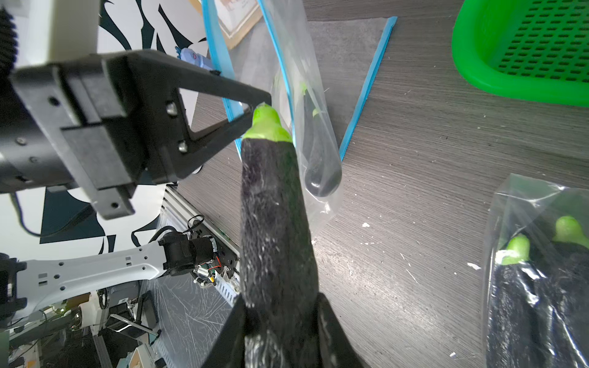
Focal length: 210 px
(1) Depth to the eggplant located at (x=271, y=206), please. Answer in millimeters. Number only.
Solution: 82
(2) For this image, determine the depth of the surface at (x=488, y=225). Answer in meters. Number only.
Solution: 0.253
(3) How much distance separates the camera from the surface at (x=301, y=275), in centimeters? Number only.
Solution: 7.5
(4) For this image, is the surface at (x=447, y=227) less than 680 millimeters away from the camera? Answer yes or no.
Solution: Yes
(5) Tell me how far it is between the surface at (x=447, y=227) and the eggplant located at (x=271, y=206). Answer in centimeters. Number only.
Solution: 30.2
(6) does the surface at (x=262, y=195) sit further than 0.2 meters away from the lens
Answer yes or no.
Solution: No
